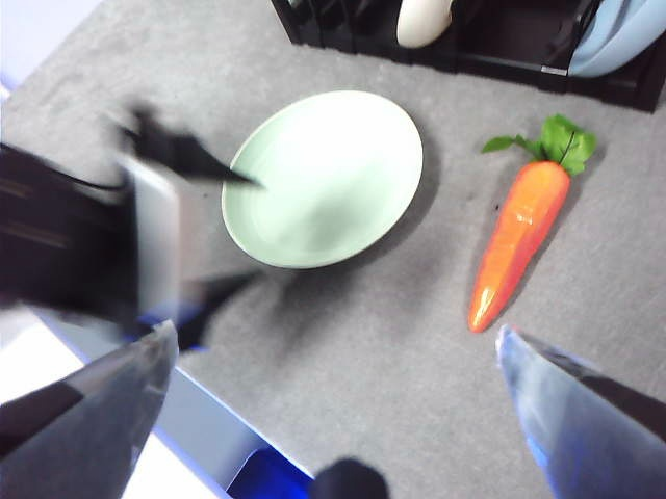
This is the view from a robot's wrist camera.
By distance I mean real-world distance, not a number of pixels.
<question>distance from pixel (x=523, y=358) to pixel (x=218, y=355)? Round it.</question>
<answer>34 centimetres</answer>
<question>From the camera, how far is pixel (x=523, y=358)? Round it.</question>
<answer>12 centimetres</answer>
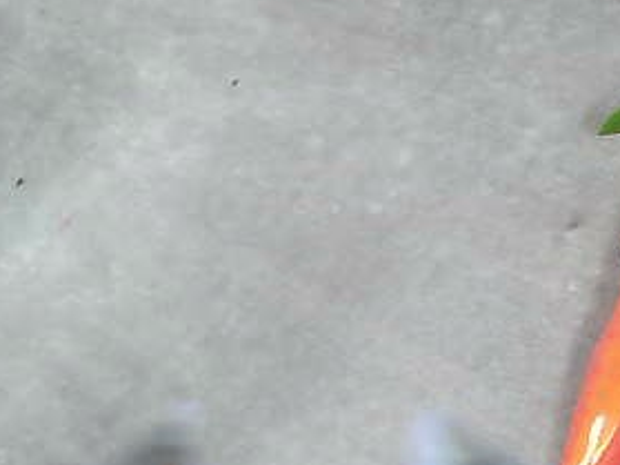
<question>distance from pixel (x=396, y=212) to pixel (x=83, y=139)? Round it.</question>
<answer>18 centimetres</answer>
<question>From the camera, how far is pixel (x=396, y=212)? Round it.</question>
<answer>44 centimetres</answer>
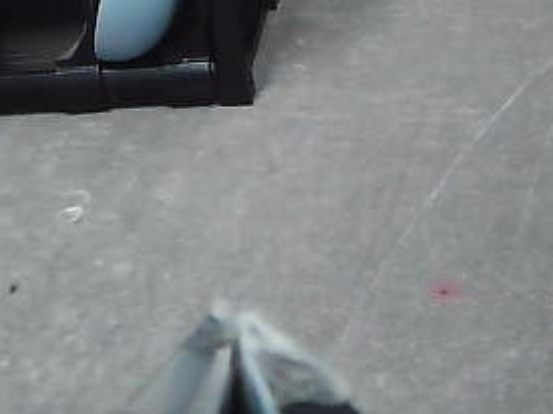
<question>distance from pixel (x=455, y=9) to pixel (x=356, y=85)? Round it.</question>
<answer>9 centimetres</answer>
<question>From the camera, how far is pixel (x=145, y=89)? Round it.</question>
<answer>43 centimetres</answer>
